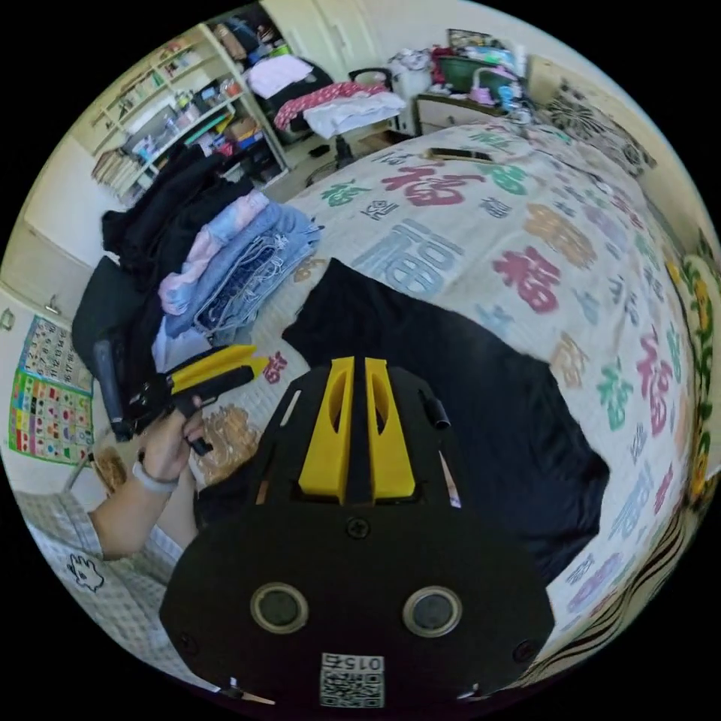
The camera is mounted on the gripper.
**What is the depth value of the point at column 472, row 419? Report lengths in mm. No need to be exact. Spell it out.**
Two hundred twenty-six millimetres.

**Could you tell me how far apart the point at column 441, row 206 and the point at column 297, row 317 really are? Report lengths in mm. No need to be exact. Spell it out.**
Three hundred forty-one millimetres.

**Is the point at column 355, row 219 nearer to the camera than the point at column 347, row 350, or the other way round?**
The point at column 347, row 350.

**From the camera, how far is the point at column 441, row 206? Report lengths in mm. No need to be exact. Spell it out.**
Three hundred seventeen millimetres.

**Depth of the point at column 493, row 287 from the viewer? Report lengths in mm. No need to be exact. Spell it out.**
Two hundred sixty-one millimetres.

